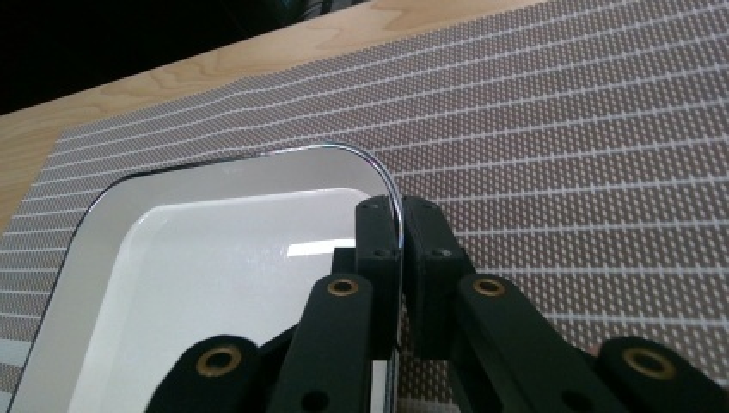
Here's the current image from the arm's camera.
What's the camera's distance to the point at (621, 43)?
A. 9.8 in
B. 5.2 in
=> B.
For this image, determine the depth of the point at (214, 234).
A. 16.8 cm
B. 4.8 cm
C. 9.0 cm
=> A.
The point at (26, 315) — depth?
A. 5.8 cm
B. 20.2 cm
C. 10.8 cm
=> B.
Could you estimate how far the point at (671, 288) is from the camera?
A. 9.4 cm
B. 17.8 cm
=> A.
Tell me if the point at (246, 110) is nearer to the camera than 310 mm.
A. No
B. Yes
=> B.
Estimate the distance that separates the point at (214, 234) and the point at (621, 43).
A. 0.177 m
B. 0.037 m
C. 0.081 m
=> A.
